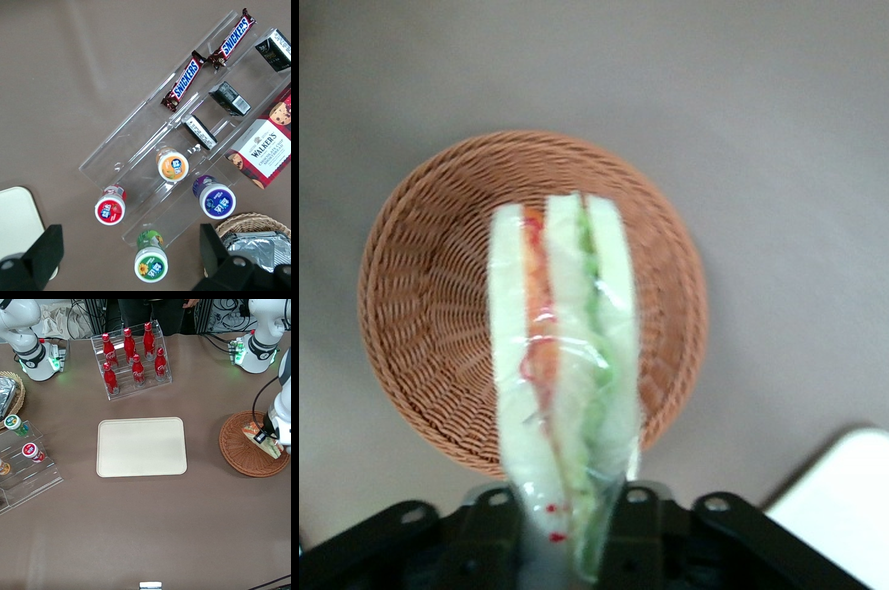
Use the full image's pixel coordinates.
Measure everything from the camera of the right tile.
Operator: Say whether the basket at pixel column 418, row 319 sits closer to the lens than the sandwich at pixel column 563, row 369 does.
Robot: no
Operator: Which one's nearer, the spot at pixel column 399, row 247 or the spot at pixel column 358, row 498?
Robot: the spot at pixel column 399, row 247
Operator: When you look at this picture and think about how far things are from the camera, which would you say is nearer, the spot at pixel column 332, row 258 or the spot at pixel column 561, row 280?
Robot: the spot at pixel column 561, row 280
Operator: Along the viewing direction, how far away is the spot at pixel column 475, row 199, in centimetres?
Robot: approximately 42.5 centimeters
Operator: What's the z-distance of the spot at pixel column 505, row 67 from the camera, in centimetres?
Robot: approximately 41.6 centimeters
